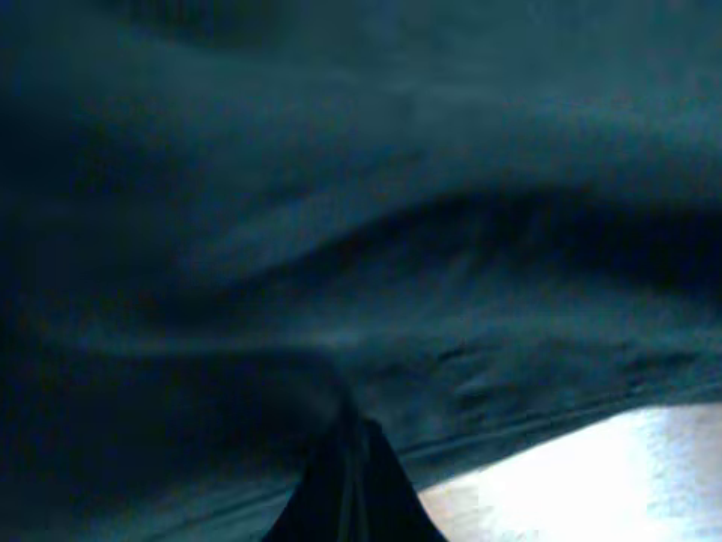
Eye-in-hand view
Q1. distance camera the dark fabric at pixel <327, 226>
I need it in inches.
A1. 4 inches

Q2. What is the depth value of the point at <617, 179> in inches?
A2. 4 inches

Q3. Seen from the camera, which is farther off, the point at <77, 65> or the point at <519, 172>?
A3. The point at <519, 172>

Q4. Which is nearer to the camera, would you say: the point at <471, 167> or the point at <465, 438>?
A4. The point at <471, 167>

Q5. Kindly provide the distance between the dark fabric at pixel <327, 226> and the point at <465, 438>. I need it in inches.
A5. 3 inches

